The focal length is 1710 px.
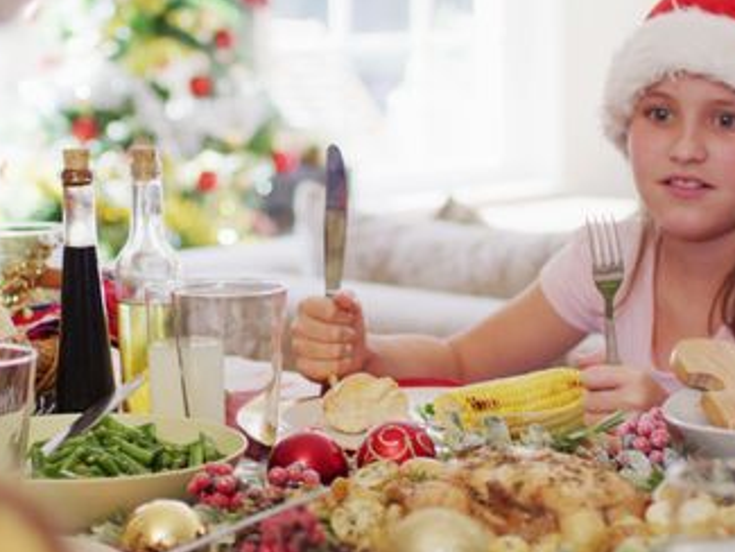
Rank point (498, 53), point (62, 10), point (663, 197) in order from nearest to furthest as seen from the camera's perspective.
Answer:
point (663, 197), point (62, 10), point (498, 53)

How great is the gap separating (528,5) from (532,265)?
3734 mm

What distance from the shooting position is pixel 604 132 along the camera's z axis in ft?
7.89

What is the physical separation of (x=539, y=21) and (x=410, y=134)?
72 centimetres

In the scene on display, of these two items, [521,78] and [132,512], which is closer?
[132,512]

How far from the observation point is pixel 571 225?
251 inches

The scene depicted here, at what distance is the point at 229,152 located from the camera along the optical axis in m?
5.34

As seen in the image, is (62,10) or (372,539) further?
(62,10)

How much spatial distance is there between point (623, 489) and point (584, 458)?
196 mm

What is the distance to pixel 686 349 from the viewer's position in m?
1.56

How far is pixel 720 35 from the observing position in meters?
2.22

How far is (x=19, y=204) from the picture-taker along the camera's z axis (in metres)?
5.04

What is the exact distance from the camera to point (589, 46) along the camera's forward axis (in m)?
6.88

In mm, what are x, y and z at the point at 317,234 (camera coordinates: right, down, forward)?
(-108, -91, 3713)

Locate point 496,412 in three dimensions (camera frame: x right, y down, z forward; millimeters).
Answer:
(123, 131, 1641)

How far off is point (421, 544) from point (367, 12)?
5.43m

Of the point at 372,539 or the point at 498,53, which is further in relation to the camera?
the point at 498,53

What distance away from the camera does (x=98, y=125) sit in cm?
506

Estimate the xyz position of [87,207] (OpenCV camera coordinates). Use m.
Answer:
(-0.29, -0.07, 1.74)

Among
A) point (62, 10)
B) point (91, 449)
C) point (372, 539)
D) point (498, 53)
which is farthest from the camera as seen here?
point (498, 53)

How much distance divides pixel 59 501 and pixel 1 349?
126mm

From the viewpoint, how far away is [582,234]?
2.52m

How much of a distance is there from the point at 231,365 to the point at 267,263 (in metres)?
2.30
